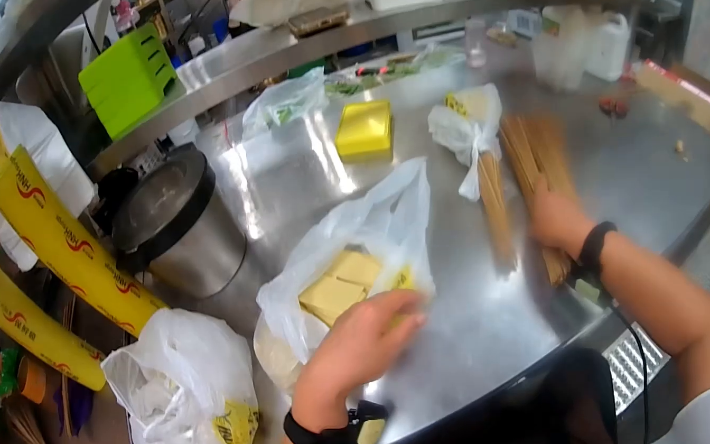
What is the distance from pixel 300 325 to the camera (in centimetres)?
37.8

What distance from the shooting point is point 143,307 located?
1.403 feet

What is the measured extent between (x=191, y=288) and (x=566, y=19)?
114.8 cm

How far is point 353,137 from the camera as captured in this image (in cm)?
69.1

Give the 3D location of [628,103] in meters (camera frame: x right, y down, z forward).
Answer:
(0.736, -0.336, 0.615)

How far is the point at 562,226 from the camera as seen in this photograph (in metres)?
0.34

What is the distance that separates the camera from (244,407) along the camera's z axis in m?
0.34

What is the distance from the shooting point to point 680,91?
2.095 feet

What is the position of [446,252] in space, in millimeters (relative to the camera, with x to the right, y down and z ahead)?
(140, 48, 486)

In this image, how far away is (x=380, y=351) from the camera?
0.921 ft

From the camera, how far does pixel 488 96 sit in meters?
0.61

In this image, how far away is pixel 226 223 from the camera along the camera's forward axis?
22.03 inches

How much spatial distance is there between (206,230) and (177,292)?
14.4 centimetres

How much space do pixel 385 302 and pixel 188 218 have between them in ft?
1.06

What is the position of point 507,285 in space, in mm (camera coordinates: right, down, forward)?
(210, 91, 414)

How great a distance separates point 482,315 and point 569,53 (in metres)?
0.81
